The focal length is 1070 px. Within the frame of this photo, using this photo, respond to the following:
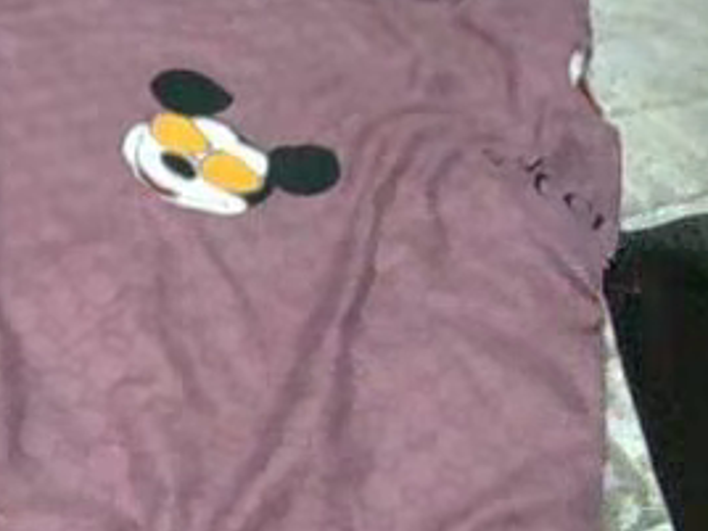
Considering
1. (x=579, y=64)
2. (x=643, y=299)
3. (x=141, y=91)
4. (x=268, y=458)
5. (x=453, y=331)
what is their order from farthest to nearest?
(x=579, y=64) > (x=141, y=91) > (x=453, y=331) > (x=268, y=458) > (x=643, y=299)

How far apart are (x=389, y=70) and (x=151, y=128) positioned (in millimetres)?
203

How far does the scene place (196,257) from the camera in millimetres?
606

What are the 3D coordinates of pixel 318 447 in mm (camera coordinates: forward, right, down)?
(524, -19, 87)

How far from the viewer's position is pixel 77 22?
0.737 metres

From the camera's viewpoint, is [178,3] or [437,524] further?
[178,3]

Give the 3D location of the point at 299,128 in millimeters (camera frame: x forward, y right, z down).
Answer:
(723, -38, -92)

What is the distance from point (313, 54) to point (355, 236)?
192 mm

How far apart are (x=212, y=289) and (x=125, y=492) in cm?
14.4

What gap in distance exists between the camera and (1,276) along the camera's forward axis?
0.551m

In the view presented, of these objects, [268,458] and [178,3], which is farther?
[178,3]

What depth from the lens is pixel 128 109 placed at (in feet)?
2.250

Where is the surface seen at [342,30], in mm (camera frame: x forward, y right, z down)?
(821, -11, -178)

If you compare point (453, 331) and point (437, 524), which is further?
point (453, 331)

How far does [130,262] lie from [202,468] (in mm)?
139

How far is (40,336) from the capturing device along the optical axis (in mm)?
529

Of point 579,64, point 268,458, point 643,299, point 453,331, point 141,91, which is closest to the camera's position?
point 643,299

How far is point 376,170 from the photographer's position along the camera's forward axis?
0.708m

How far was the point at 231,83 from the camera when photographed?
73.9 cm

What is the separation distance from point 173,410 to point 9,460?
0.084m

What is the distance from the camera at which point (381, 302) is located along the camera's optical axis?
618 millimetres

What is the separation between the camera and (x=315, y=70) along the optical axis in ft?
2.547

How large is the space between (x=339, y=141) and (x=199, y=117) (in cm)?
9.5
